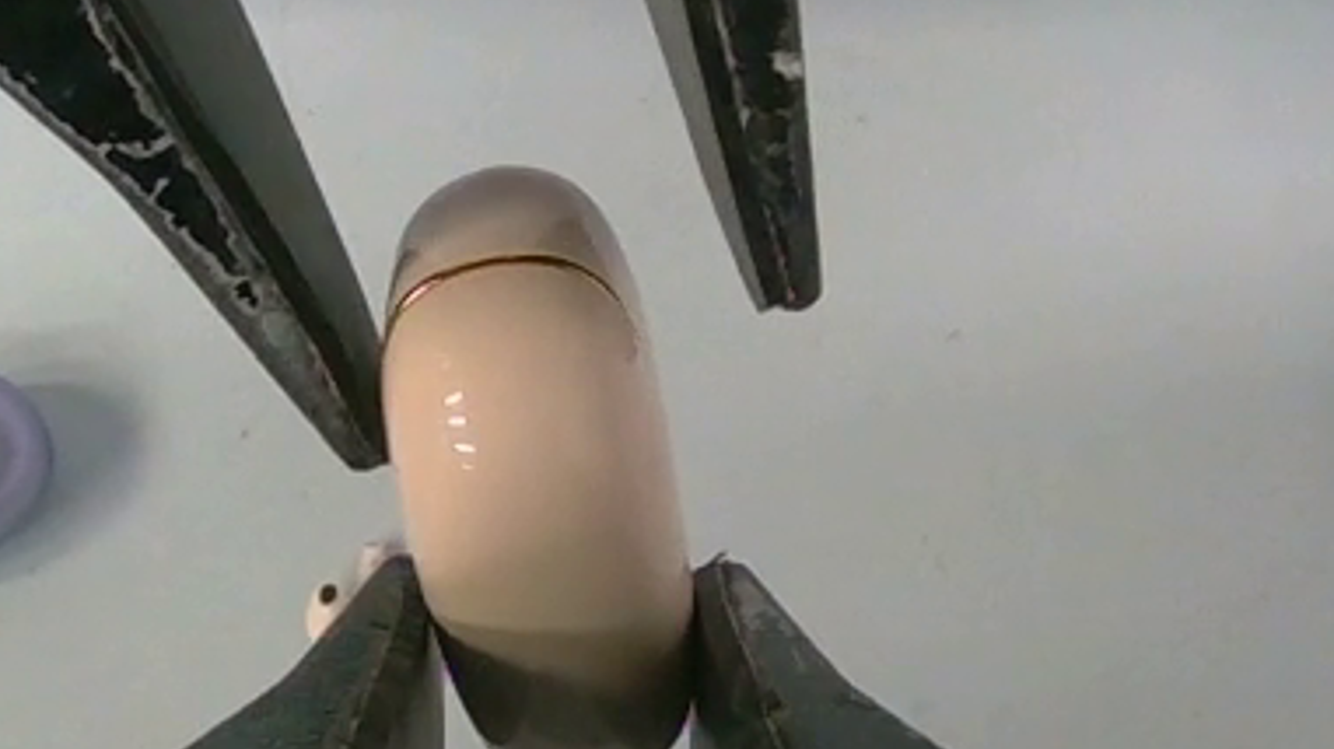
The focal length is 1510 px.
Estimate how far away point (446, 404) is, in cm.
11.7
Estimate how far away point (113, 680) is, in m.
0.393
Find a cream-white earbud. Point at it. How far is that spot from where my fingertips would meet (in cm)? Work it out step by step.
Where the fingertips would meet: pixel (571, 593), depth ≈ 14.9 cm
Cream-white earbud: pixel (516, 376), depth ≈ 11.6 cm
Forward = object depth - fingertip depth = 11.6 - 14.9 = -3.3 cm
Right of the fingertips ≈ -0.4 cm
Down from the fingertips ≈ -2.0 cm
Total distance = √(forward² + right² + down²) = √((-3.3)² + (-0.4)² + (-2.0)²) = 3.9 cm
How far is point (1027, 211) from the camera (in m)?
0.470
